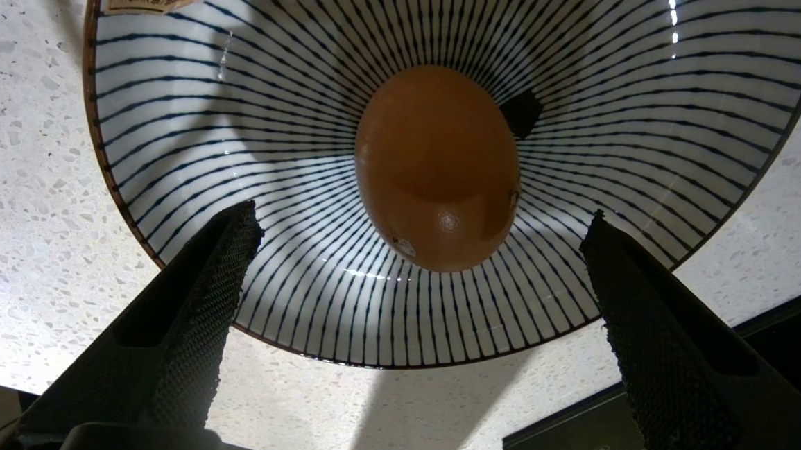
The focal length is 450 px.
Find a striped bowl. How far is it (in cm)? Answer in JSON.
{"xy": [211, 125], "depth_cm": 12.6}
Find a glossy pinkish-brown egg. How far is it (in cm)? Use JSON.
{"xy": [437, 167], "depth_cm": 10.3}
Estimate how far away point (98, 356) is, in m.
0.07
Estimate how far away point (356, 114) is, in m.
0.14
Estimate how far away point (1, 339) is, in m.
0.20
